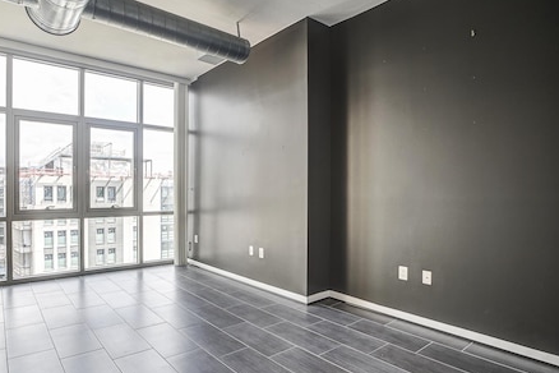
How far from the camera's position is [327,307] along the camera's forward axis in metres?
3.48

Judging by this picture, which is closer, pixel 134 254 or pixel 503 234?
pixel 503 234

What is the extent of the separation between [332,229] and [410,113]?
1.40 m

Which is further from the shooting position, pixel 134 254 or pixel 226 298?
pixel 134 254

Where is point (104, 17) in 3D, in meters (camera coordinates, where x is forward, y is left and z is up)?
(2.58, 1.45, 1.38)

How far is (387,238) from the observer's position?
3.38 m

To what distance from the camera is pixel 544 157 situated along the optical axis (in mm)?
2609

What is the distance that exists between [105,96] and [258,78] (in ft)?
7.51

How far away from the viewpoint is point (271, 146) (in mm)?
4027

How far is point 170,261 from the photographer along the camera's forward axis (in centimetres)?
522

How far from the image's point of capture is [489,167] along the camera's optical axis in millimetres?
2824

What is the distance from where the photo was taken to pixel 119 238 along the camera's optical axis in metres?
4.66

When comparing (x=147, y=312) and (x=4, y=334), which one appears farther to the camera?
(x=147, y=312)

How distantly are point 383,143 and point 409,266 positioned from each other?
1.18 meters

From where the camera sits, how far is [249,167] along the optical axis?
430 cm

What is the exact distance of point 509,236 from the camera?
8.92 ft

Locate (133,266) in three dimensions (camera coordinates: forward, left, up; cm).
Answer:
(474, 227, -123)

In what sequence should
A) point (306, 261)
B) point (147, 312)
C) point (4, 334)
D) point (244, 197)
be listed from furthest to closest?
point (244, 197) → point (306, 261) → point (147, 312) → point (4, 334)

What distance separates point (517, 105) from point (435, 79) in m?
0.64

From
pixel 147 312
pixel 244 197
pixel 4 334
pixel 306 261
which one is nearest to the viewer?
pixel 4 334

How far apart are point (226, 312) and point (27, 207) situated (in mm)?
2955

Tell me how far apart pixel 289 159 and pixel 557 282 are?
2.37 metres

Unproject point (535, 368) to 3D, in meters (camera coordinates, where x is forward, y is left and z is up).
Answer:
(2.44, -1.66, -1.22)
